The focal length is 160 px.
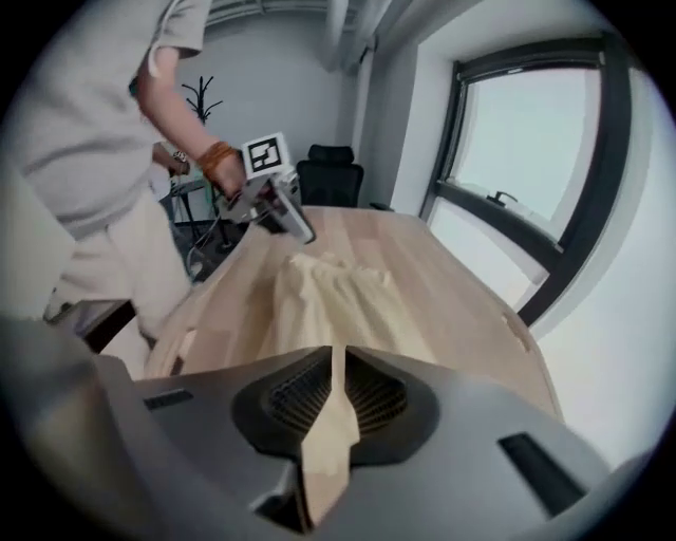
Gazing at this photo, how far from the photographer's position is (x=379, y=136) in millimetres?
1111

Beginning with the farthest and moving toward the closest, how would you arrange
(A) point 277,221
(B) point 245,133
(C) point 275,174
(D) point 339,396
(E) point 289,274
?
(B) point 245,133 → (E) point 289,274 → (A) point 277,221 → (C) point 275,174 → (D) point 339,396

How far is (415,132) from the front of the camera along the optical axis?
725 millimetres

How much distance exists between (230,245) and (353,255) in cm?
180.0

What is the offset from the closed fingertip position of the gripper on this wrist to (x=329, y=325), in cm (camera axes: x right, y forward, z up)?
(-0.6, 13.9, -4.1)

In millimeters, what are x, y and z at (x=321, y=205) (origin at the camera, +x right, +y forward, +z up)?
(-120, 1182, 479)

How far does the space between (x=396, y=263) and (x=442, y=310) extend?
0.541 feet

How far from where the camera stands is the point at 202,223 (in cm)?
201.0

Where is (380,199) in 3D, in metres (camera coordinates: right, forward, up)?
(0.348, 1.189, 0.544)

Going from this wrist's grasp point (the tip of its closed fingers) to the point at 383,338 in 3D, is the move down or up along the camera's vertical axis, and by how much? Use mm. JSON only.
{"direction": "down", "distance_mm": 61}

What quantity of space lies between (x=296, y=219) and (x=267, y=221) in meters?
0.06

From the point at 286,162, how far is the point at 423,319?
353 millimetres

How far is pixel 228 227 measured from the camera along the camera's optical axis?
1.96 metres

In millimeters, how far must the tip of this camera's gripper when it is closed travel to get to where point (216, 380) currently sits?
73

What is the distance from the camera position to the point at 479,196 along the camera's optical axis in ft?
2.05

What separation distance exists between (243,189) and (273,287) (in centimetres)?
18.5

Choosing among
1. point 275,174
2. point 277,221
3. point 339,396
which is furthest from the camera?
point 277,221

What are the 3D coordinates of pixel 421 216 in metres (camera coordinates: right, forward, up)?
(0.626, 1.063, 0.378)

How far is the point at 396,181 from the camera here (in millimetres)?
927

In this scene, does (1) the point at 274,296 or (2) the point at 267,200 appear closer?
(2) the point at 267,200

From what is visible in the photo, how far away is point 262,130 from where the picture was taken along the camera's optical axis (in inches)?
53.86

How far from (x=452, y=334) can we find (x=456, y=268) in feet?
0.85

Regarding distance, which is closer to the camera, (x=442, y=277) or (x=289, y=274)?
(x=289, y=274)

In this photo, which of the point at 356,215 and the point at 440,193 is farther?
the point at 440,193

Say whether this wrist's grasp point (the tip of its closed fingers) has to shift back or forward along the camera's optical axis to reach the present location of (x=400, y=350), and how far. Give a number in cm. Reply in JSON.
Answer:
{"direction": "forward", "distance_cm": 11.4}

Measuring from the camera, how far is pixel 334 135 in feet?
4.92

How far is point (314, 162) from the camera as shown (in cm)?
108.4
